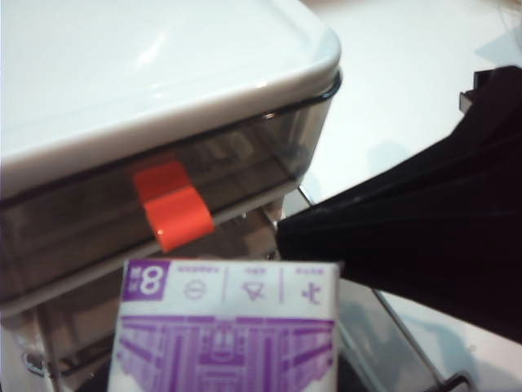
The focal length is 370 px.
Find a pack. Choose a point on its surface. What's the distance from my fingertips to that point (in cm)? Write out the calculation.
Where the fingertips would meet: at (231, 345), depth ≈ 9.5 cm
Pack: at (224, 327), depth ≈ 7.5 cm
Ahead = object depth - fingertip depth = 7.5 - 9.5 = -2.0 cm
Right of the fingertips ≈ 0.1 cm
Down from the fingertips ≈ -1.2 cm
Distance = √(ahead² + right² + down²) = √((-2.0)² + 0.1² + (-1.2)²) = 2.3 cm
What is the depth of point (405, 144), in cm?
32.5
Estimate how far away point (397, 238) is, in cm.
10.0
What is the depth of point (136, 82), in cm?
9.7
